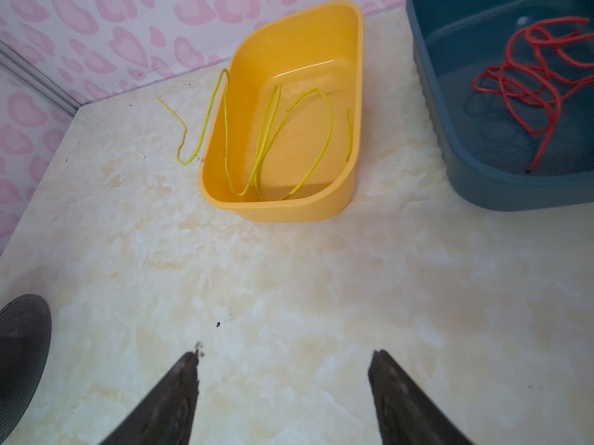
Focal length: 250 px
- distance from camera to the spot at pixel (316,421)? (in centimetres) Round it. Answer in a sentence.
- Looking through the camera, the spot at pixel (316,421) is about 20 centimetres away.
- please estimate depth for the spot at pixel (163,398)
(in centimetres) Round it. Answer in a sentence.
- From the viewpoint of this photo, the spot at pixel (163,398) is 7 centimetres away.
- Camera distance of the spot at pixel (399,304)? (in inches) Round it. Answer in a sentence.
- Measured from the camera, the spot at pixel (399,304) is 8 inches away.
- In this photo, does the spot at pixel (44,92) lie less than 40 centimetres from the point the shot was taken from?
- No
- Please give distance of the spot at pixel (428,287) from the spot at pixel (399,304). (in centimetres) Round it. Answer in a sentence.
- A string stretched from the spot at pixel (428,287) to the spot at pixel (399,304) would measure 3 centimetres.
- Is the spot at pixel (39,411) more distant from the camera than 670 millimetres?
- No
